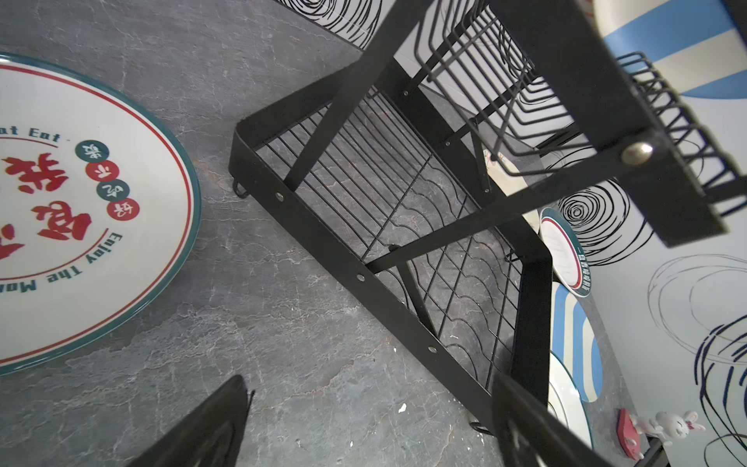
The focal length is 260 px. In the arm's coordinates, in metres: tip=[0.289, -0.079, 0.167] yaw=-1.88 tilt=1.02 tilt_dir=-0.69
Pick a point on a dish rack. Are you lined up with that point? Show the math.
Dish rack: at (354, 161)
Where the gripper would land, going straight down: (265, 380)
Gap right in the image ≈ 0.071 m
Gap up in the image ≈ 0.243 m
Image right, in the arm's axes = (cos(yaw), sin(yaw)) = (cos(-1.88), sin(-1.88)) = (-0.304, -0.953)
Image up, in the arm's axes = (-sin(yaw), cos(yaw)) = (0.953, -0.304)
Move = gap right × image right + gap up × image up = 0.071 × (-0.304, -0.953) + 0.243 × (0.953, -0.304) = (0.210, -0.142) m
Goal = tip + move = (0.289, -0.079) + (0.210, -0.142) = (0.499, -0.221) m
Length of the move = √(0.210² + (-0.142)²) = 0.254 m
Lined up (within 0.02 m)? 0.254 ≥ 0.02, so no
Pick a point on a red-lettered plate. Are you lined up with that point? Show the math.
Red-lettered plate: at (99, 188)
Where the gripper would land, going straight down: (265, 380)
Gap right in the image ≈ -0.143 m
Gap up in the image ≈ 0.124 m
Image right, in the arm's axes = (cos(yaw), sin(yaw)) = (cos(-1.88), sin(-1.88)) = (-0.304, -0.953)
Image up, in the arm's axes = (-sin(yaw), cos(yaw)) = (0.953, -0.304)
Move = gap right × image right + gap up × image up = -0.143 × (-0.304, -0.953) + 0.124 × (0.953, -0.304) = (0.162, 0.099) m
Goal = tip + move = (0.289, -0.079) + (0.162, 0.099) = (0.451, 0.020) m
Length of the move = √(0.162² + 0.099²) = 0.190 m
Lined up (within 0.02 m)? 0.190 ≥ 0.02, so no
